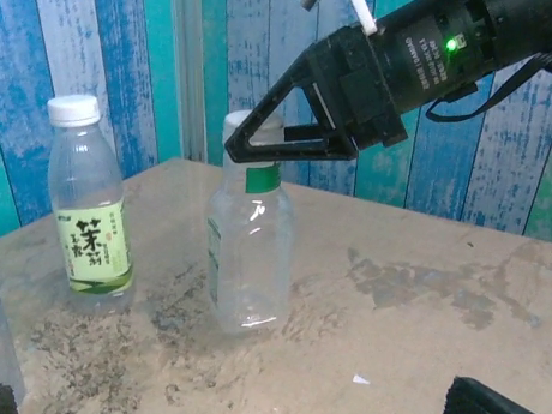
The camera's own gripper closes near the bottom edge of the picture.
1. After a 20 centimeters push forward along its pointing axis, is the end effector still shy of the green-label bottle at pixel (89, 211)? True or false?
True.
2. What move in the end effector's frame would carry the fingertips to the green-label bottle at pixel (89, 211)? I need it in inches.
Left 4.6 inches / down 3.3 inches / forward 11.5 inches.
